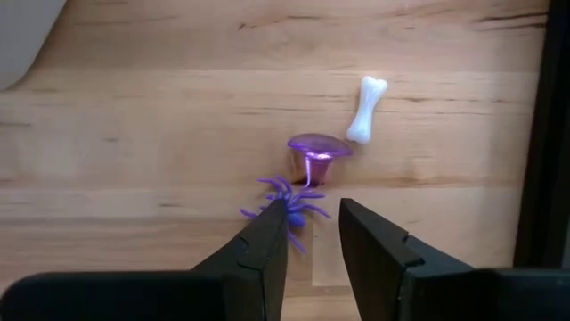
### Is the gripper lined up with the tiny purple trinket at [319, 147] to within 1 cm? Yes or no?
no

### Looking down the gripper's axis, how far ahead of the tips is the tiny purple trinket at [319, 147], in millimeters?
6 mm

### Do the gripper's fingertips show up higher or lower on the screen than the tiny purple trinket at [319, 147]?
lower

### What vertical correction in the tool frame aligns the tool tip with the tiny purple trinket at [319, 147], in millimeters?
22 mm up

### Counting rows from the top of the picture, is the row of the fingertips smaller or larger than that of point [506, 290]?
smaller

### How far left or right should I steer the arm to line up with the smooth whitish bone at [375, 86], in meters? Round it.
0.02 m right

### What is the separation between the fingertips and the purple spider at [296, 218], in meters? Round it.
0.01 m

